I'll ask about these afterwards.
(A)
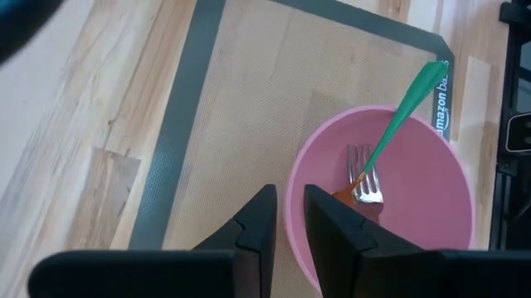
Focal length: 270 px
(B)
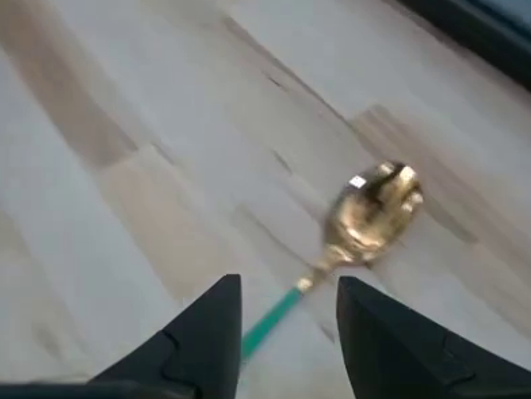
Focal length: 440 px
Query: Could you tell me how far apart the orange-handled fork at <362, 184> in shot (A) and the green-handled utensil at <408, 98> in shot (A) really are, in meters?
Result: 0.083
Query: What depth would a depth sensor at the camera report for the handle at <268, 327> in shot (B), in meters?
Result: 0.185
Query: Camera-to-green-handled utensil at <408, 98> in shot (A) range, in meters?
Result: 0.199
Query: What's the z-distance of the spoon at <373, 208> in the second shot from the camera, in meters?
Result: 0.200
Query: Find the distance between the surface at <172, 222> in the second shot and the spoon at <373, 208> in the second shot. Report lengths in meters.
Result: 0.095
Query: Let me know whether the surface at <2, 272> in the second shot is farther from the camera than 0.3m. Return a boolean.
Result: false
